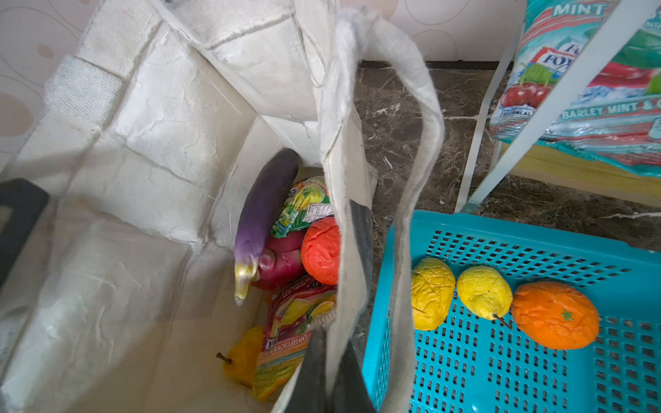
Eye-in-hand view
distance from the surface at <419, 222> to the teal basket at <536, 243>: 106 millimetres
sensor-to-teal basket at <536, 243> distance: 221 millimetres
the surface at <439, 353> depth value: 292 millimetres
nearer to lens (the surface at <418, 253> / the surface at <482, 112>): The surface at <418, 253>
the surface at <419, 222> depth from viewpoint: 252 millimetres
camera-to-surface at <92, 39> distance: 142 millimetres
